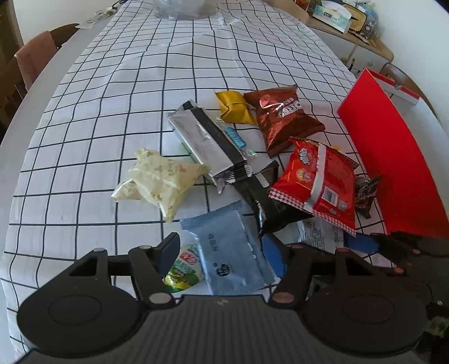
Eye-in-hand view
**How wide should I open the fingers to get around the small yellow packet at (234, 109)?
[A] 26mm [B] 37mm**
B

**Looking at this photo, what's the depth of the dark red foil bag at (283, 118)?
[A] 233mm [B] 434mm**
A

